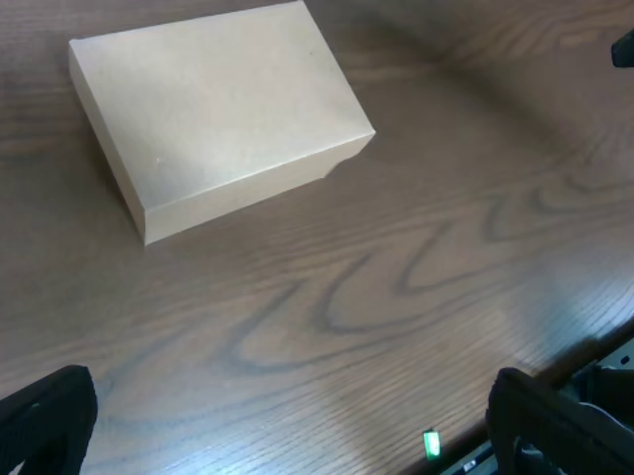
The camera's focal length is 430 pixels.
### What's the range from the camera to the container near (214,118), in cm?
About 30.4 cm from the camera.

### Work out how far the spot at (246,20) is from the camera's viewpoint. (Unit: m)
Looks like 0.340 m.

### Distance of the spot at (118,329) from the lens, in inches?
About 13.2 in.

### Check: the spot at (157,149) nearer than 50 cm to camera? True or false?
True.

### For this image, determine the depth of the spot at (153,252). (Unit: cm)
I'd say 36.3 cm.

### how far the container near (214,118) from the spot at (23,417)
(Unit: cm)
It's about 26.5 cm.

